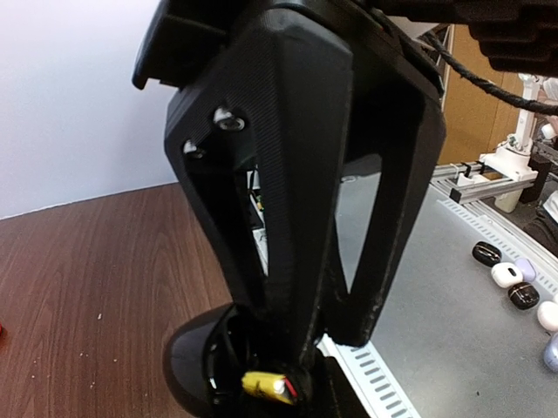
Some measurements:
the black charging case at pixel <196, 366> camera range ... 6.7cm
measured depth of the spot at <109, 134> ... 58.2cm
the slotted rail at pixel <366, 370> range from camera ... 27.3cm
